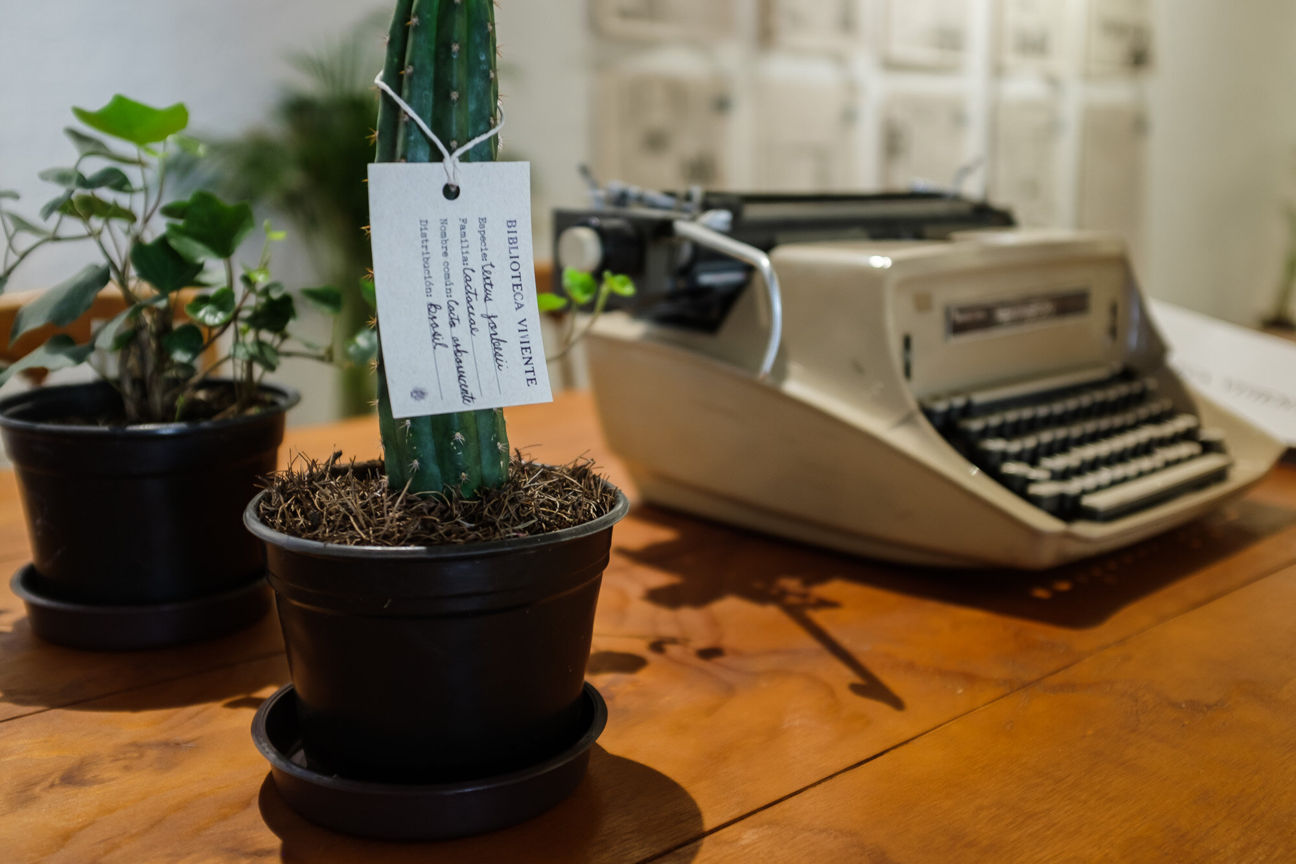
**Question:** Is the round pot saucer at x=417, y=796 or the vintage typewriter the nearer one?
A. the round pot saucer
B. the vintage typewriter
**Answer:** A

**Question:** Estimate depth: the white string tying tag at x=435, y=140.
A. 0.363 metres
B. 0.533 metres
**Answer:** B

**Question:** From where this photo was taken, how far away is the typewriter keyboard?
A. 5.903 metres
B. 1.748 metres
C. 0.951 metres
D. 3.212 metres
**Answer:** C

**Question:** Say whether the surface at x=752, y=363 sits closer to the lens than the black plastic pot at x=438, y=649 does.
A. No
B. Yes
**Answer:** A

